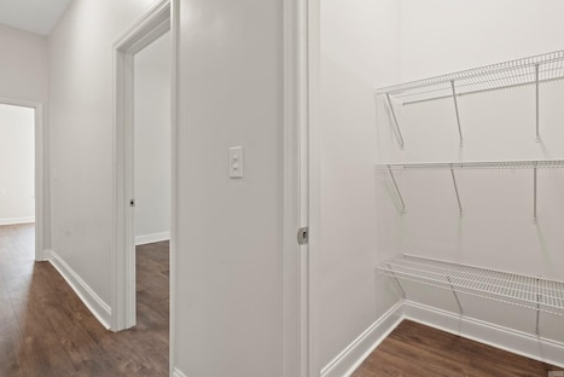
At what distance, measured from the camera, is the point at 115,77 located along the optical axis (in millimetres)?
2055

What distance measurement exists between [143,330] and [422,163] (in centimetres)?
220

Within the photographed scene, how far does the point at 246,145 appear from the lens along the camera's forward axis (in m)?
1.15

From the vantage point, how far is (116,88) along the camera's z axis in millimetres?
2040

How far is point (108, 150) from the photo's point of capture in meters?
2.16

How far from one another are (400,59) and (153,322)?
266 centimetres

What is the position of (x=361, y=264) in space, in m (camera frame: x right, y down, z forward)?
(0.48, 0.45, 1.80)

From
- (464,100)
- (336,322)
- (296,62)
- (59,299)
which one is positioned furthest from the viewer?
(59,299)

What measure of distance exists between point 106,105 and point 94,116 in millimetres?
311

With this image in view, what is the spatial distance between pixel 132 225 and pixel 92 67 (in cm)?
139

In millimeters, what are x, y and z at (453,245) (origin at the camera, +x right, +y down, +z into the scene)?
(1162, 387, 2038)

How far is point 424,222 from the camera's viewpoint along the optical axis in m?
2.15

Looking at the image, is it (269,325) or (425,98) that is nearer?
(269,325)

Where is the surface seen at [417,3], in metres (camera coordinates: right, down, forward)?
(0.98, -1.35, 2.16)

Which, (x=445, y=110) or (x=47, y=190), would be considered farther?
(x=47, y=190)

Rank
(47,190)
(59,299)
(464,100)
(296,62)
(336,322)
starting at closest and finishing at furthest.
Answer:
(296,62), (336,322), (464,100), (59,299), (47,190)

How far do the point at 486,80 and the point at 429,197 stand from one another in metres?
0.82

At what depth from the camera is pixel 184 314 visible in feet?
4.89

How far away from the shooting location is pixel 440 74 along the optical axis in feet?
6.75

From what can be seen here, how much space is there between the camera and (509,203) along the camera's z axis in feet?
5.97

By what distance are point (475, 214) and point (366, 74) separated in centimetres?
114

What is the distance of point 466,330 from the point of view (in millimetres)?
1957

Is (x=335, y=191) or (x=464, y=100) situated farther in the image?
(x=464, y=100)
